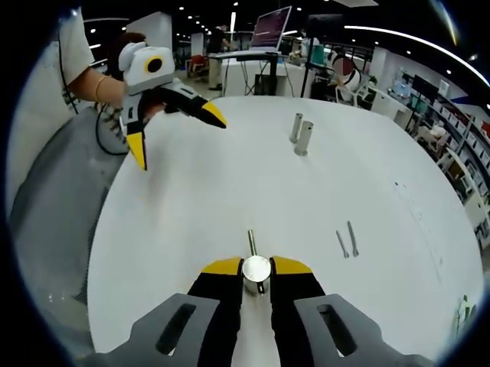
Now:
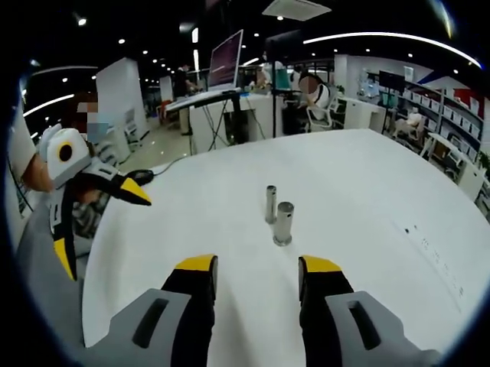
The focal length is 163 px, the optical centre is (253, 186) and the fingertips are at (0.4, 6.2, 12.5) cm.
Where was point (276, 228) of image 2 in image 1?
[297, 144]
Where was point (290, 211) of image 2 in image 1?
[310, 125]
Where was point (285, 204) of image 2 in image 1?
[308, 123]
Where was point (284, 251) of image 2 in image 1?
[301, 161]
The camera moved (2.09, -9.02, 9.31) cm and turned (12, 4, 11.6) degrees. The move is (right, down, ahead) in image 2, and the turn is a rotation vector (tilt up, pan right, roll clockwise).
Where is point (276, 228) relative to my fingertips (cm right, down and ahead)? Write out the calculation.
Same point in image 1: (297, 144)
Lens distortion: too large to triangulate
Depth by eye ≈ 20.3 cm
Right of the camera ≈ 3.0 cm
Down from the camera ≈ 5.4 cm
From the fingertips = (right, down, depth) - fingertips = (3.0, 5.4, 20.3) - (0.4, 6.2, 12.5) = (2.6, -0.8, 7.8) cm
Would closing now pinch that exact spot? no
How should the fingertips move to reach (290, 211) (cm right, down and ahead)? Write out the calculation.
Same point in image 1: (310, 125)
Lens distortion: too large to triangulate
Depth by eye ≈ 17.7 cm
Right of the camera = (x - centre x) · depth / focal length = (290 - 253) · 17.7 / 163 = 4.0 cm
Down from the camera = (y - centre y) · depth / focal length = (211 - 186) · 17.7 / 163 = 2.7 cm
From the fingertips = (right, down, depth) - fingertips = (4.0, 2.7, 17.7) - (0.4, 6.2, 12.5) = (3.6, -3.5, 5.2) cm
Would closing now pinch that exact spot? no
